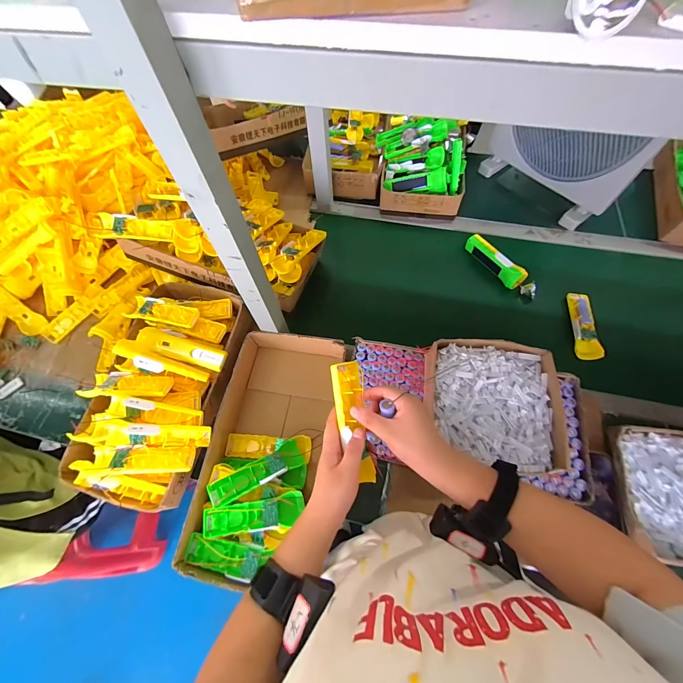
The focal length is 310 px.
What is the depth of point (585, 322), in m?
0.68
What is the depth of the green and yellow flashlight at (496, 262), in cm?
76.1
